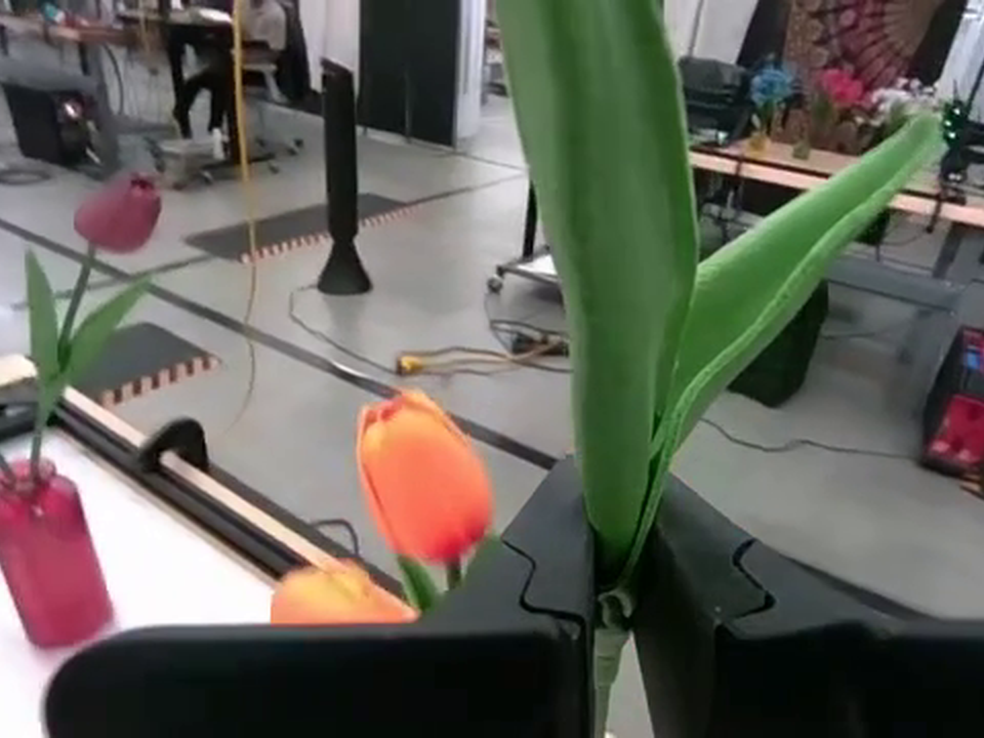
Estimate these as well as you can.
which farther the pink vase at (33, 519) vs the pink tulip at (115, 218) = The pink vase.
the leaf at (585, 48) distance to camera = 6.8 centimetres.
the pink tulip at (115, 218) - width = 4.4 centimetres.
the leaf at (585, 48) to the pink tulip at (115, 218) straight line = 37.1 centimetres.
